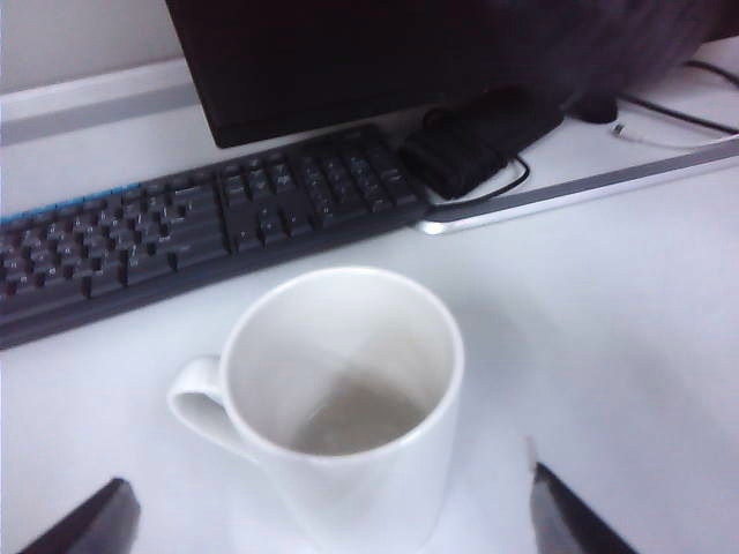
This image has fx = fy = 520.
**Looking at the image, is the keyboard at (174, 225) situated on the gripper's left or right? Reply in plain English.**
Aligning the TCP with the keyboard at (174, 225) requires a shift to the left.

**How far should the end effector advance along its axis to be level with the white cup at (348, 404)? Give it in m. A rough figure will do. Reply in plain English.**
Depth-wise, along the approach, the white cup at (348, 404) lies in front of the fingers by 0.14 meters.

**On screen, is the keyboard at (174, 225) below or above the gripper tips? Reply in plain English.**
The keyboard at (174, 225) appears above the gripper tips in the picture.

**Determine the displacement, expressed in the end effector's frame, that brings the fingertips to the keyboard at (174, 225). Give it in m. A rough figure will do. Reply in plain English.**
In the gripper's frame, the offset from the fingertips to the keyboard at (174, 225) is 0.15 meters to the left, 0.08 meters down and 0.30 meters forward.

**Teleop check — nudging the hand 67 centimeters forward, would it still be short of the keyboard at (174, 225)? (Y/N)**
N

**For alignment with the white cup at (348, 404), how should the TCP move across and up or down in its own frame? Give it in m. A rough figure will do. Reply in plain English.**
To line the gripper up with the white cup at (348, 404) in its own frame, it should move 0.01 meters to the left and 0.11 meters down.

